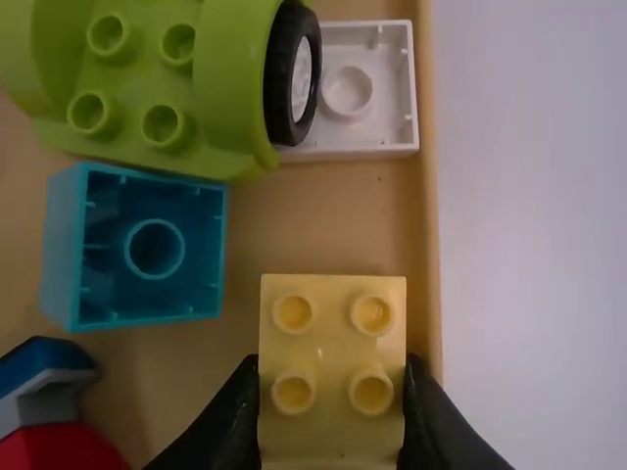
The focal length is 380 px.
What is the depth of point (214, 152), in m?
0.074
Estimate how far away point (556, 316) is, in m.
0.106
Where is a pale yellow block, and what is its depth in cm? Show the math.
Position in the image: (331, 330)
Endpoints: (259, 371), (402, 373)
Apparent size = √((402 − 259)² + (373 − 371)²) = 143 px
Physical size ≈ 3.1 cm
Distance = focal length × physical size / apparent size = 380 × 3.1 / 143 = 8.2 cm
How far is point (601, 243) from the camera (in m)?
0.106
